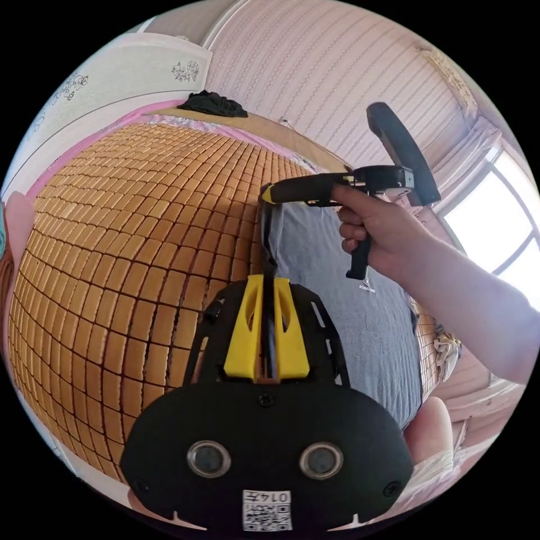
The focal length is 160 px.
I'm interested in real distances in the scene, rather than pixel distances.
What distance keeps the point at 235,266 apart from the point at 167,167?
0.889 feet

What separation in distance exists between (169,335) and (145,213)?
0.178 m

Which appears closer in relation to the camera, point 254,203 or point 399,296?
point 254,203

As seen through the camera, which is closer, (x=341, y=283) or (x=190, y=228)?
(x=190, y=228)

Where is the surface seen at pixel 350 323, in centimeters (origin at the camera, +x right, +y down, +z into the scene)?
(13.2, 7.8, 23.7)

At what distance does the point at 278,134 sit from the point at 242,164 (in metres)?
0.723

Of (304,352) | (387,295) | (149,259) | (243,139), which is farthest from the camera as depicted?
(243,139)

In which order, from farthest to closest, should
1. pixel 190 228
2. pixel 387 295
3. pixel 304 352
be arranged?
pixel 387 295, pixel 190 228, pixel 304 352

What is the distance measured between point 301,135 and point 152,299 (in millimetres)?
1609

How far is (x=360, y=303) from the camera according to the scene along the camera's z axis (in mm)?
275

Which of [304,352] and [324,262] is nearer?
[304,352]

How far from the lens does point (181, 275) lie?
6.40 inches

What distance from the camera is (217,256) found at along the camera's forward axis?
0.195 m

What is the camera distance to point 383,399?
191 mm

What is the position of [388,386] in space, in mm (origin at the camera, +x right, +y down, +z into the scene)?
(229, 213, 210)

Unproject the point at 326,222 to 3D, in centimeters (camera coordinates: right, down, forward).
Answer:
(13.4, -13.1, 35.9)

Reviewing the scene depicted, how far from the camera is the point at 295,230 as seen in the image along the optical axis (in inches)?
11.14

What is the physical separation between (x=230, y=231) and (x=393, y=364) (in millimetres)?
404

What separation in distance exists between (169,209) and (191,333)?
0.184m

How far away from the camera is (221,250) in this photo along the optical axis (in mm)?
204

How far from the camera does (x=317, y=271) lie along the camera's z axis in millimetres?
258

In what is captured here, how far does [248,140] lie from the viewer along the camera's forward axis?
0.481 meters

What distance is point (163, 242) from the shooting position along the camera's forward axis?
6.79 inches
